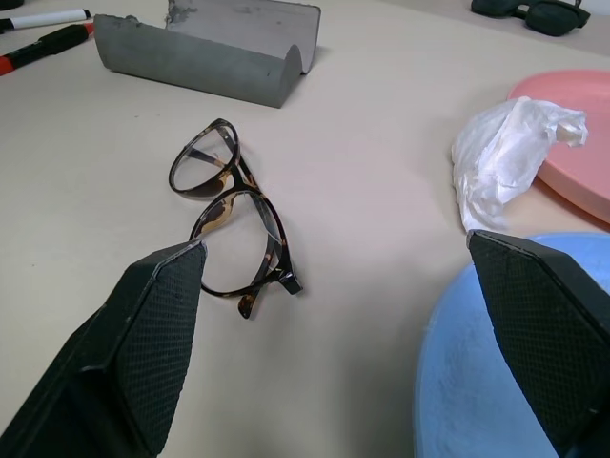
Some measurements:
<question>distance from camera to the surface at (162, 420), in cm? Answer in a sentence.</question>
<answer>The z-distance from the camera to the surface at (162, 420) is 7.0 cm.</answer>
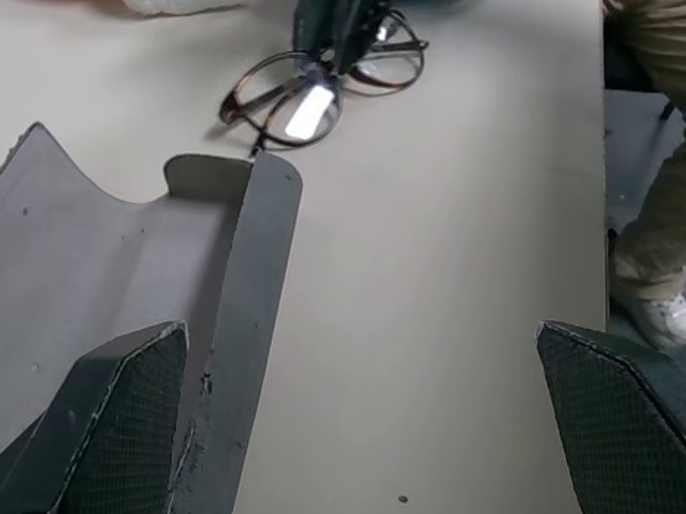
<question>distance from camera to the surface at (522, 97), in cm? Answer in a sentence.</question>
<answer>The z-distance from the camera to the surface at (522, 97) is 31.5 cm.</answer>
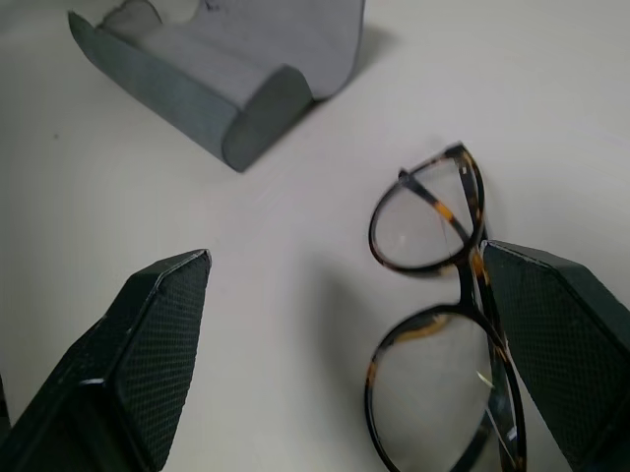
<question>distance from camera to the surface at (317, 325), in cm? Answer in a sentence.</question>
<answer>The z-distance from the camera to the surface at (317, 325) is 14.5 cm.</answer>
